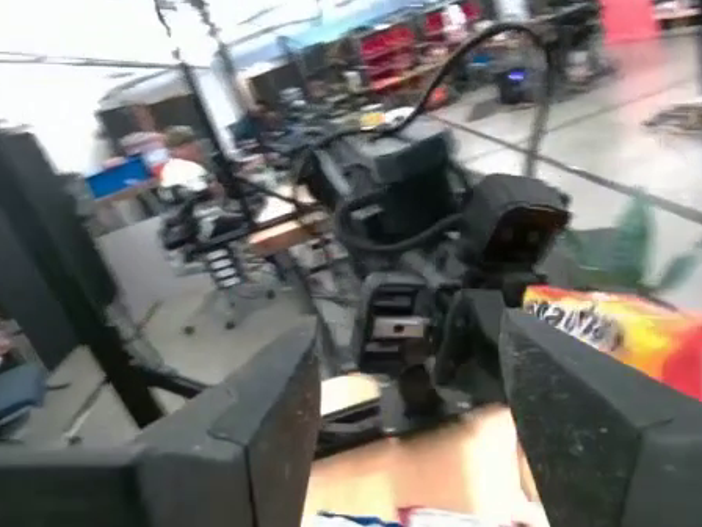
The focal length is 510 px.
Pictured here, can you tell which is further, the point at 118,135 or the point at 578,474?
the point at 118,135

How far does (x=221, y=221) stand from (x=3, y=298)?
188.2 cm

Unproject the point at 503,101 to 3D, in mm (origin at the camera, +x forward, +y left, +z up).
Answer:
(5887, -1797, 1904)

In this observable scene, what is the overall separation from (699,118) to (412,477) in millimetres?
4252

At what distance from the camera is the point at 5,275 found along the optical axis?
3.27 metres

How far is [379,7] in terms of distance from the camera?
5.00 meters

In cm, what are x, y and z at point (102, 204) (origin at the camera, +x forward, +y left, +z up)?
(435.7, 212.2, 50.3)

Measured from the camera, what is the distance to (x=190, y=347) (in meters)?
3.46

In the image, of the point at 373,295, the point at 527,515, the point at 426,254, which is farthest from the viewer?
the point at 527,515

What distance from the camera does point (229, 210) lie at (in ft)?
7.79

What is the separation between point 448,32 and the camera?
5.23m

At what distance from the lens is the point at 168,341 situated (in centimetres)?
372.6

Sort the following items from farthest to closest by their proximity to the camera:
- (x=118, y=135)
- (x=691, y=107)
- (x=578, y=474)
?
1. (x=118, y=135)
2. (x=691, y=107)
3. (x=578, y=474)

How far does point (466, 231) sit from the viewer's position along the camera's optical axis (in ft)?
1.08

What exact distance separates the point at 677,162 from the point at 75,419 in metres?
4.09

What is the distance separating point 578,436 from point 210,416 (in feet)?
0.17

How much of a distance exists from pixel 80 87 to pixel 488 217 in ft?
16.68

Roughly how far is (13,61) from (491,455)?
5.01 m

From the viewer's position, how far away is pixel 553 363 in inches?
3.17

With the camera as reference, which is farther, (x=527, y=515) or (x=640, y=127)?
(x=640, y=127)

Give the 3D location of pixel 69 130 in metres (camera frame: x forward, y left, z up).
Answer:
(4.483, 2.482, 1.169)

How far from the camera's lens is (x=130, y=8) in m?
4.61

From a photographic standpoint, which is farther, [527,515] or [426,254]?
[527,515]
